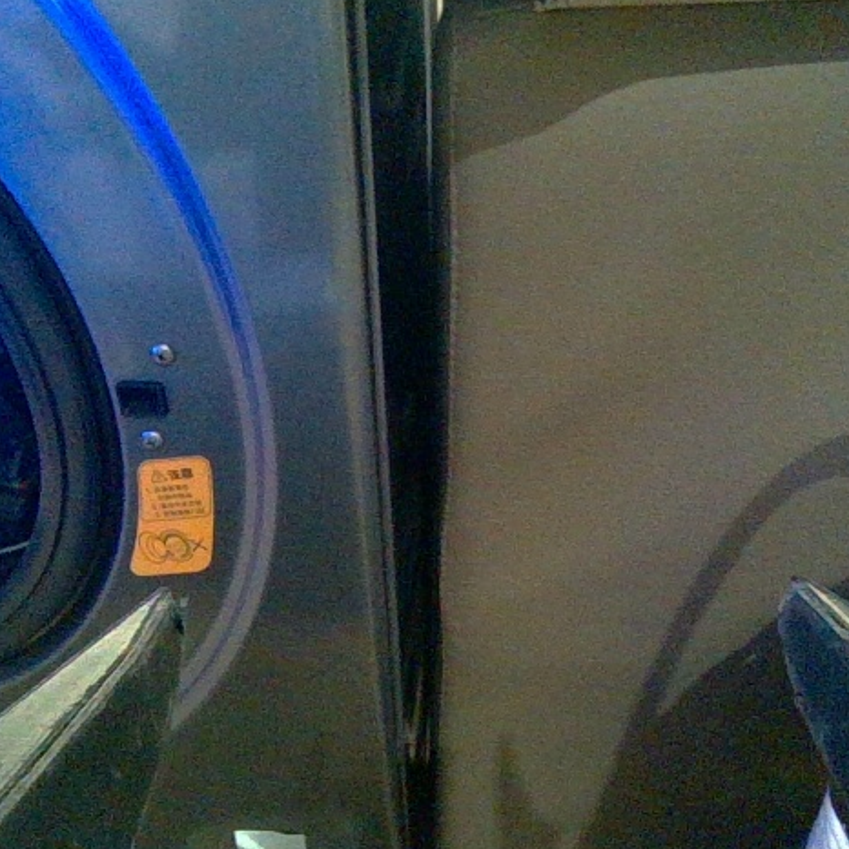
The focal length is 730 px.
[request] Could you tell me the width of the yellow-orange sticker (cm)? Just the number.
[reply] 3
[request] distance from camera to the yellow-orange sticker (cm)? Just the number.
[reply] 30
